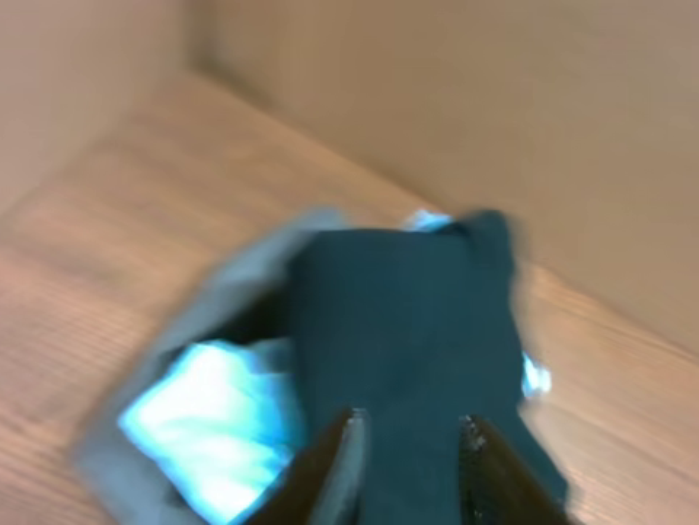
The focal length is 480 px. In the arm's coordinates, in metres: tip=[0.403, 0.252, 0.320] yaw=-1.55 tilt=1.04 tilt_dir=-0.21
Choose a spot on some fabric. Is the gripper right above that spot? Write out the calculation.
Fabric: at (213, 423)
Going straight down, the gripper lands at: (255, 514)
Error right in the picture ≈ -0.041 m
Error up in the picture ≈ 0.042 m
Picture right, in the arm's axes = (cos(yaw), sin(yaw)) = (cos(-1.55), sin(-1.55)) = (0.021, -1.000)
Picture up, in the arm's axes = (-sin(yaw), cos(yaw)) = (1.000, 0.021)
Move = error right · picture right + error up · picture up = -0.041 · (0.021, -1.000) + 0.042 · (1.000, 0.021) = (0.041, 0.042) m
Target = tip + move = (0.403, 0.252) + (0.041, 0.042) = (0.444, 0.294) m
Distance to move = √(0.041² + 0.042²) = 0.059 m
Lined up (within 0.02 m)? 0.059 ≥ 0.02, so no
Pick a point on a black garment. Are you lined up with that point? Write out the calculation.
Black garment: at (404, 334)
Going straight down, the gripper lands at: (255, 514)
Error right in the picture ≈ 0.059 m
Error up in the picture ≈ 0.094 m
Picture right, in the arm's axes = (cos(yaw), sin(yaw)) = (cos(-1.55), sin(-1.55)) = (0.021, -1.000)
Picture up, in the arm's axes = (-sin(yaw), cos(yaw)) = (1.000, 0.021)
Move = error right · picture right + error up · picture up = 0.059 · (0.021, -1.000) + 0.094 · (1.000, 0.021) = (0.095, -0.057) m
Target = tip + move = (0.403, 0.252) + (0.095, -0.057) = (0.498, 0.195) m
Distance to move = √(0.095² + (-0.057)²) = 0.111 m
Lined up (within 0.02 m)? 0.111 ≥ 0.02, so no
